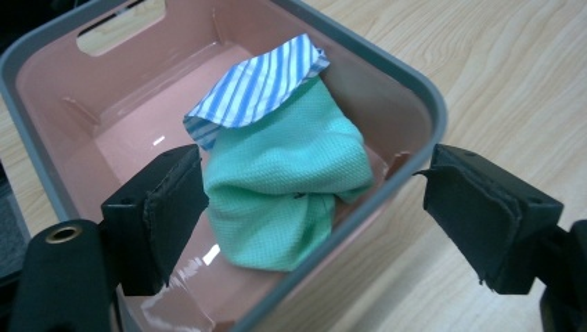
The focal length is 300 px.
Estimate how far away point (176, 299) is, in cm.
19.5
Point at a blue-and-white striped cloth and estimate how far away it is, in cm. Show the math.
Position in the image: (259, 82)
Opposite edges: (187, 130), (315, 48)
Size in pixels = √((315 - 187)² + (130 - 48)²) = 152 px
True size ≈ 10.4 cm
Depth = focal length · true size / size in pixels = 300 · 10.4 / 152 = 20.5 cm
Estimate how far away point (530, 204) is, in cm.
6.5
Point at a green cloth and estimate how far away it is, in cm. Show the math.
Position in the image: (290, 161)
Opposite edges: (212, 225), (361, 140)
Size in pixels = √((361 - 212)² + (225 - 140)²) = 172 px
True size ≈ 10.9 cm
Depth = focal length · true size / size in pixels = 300 · 10.9 / 172 = 19.0 cm
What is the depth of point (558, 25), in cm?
29.3
